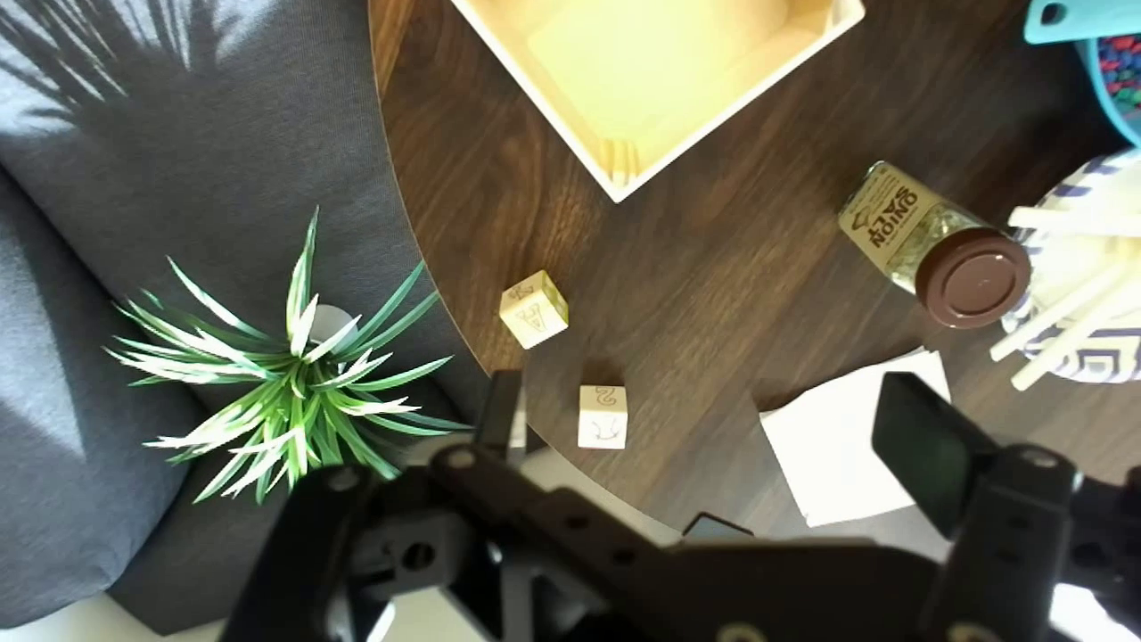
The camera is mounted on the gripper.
Q1. Does the salt jar seen at column 926, row 241 or the pale wooden cube seen at column 603, row 416 sit farther from the camera? Return JSON.
A1. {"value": "pale wooden cube"}

Q2. How broad is the pale wooden cube seen at column 603, row 416? In cm, please. A rough figure will do. Return JSON.
A2. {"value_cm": 3}

